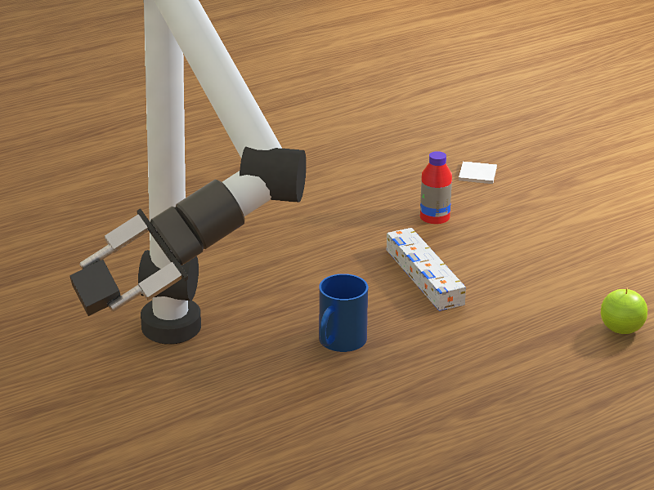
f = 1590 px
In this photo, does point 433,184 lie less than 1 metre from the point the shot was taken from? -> no
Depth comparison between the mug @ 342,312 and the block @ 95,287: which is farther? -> the mug
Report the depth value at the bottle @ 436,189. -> 2.78 metres
